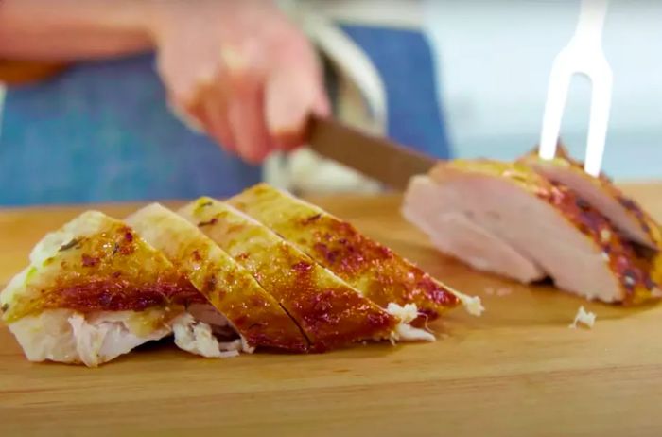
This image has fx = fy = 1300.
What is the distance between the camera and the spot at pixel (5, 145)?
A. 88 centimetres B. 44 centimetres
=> A
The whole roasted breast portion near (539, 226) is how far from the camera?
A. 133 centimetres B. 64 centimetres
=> B
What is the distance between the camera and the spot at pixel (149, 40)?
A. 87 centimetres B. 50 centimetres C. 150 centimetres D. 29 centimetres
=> A
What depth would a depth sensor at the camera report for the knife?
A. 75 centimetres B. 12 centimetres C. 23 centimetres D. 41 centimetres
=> A
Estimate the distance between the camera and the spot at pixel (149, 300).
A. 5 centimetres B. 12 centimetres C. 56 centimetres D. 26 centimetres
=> C
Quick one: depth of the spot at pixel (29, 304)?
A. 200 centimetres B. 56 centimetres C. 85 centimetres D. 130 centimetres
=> B
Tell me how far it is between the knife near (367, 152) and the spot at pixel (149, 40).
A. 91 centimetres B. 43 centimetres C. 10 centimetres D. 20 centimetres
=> D
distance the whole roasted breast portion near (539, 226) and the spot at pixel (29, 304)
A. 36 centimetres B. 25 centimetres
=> B
